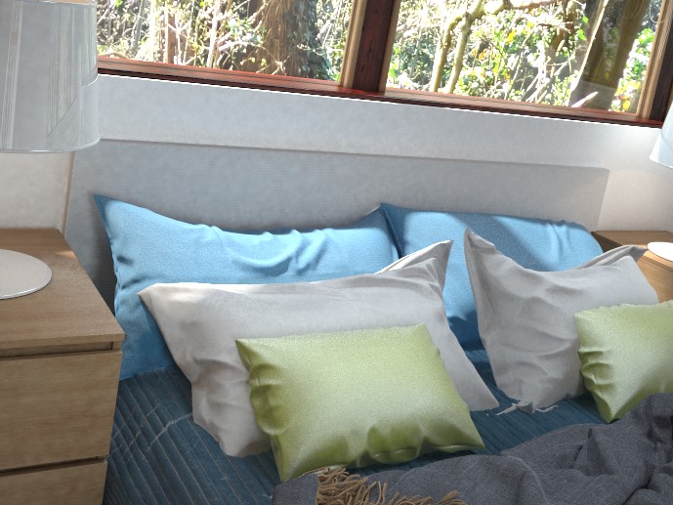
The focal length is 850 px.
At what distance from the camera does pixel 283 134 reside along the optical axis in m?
2.38

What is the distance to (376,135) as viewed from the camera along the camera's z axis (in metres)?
2.53

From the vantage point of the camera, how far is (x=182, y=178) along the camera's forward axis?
88.0 inches

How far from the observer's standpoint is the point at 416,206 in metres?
2.65

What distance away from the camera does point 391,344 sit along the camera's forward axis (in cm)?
186

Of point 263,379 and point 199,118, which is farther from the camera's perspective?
point 199,118

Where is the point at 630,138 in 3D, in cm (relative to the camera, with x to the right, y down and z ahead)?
(108, -42, 307)

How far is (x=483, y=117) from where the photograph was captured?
270 centimetres

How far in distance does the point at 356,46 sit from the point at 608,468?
1.43 meters

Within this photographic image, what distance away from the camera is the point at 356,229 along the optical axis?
2408mm

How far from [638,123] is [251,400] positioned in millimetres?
2002

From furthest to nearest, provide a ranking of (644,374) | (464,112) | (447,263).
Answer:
(464,112) > (447,263) > (644,374)

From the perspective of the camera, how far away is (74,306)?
1727mm

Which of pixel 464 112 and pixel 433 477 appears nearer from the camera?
pixel 433 477

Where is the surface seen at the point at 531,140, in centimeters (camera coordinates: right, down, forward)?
(66, -38, 284)

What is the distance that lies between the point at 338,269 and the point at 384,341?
408 mm

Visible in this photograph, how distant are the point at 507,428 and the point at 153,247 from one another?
92 centimetres

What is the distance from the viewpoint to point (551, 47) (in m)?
2.92

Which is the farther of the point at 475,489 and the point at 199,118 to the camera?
the point at 199,118

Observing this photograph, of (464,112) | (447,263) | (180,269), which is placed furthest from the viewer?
(464,112)

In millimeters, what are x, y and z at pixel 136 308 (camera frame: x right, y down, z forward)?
(-451, 122, 1970)

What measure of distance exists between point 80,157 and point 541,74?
165cm

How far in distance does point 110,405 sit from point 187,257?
44 centimetres
